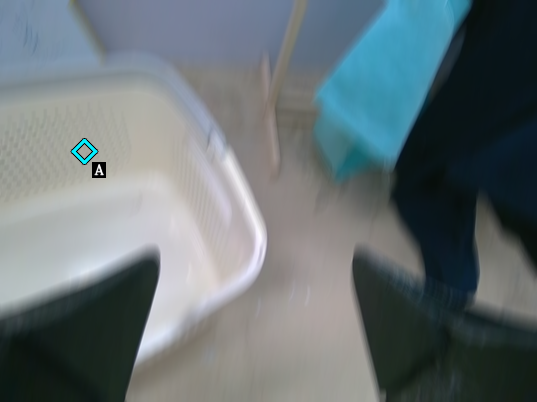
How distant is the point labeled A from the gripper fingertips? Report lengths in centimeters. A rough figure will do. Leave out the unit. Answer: 34
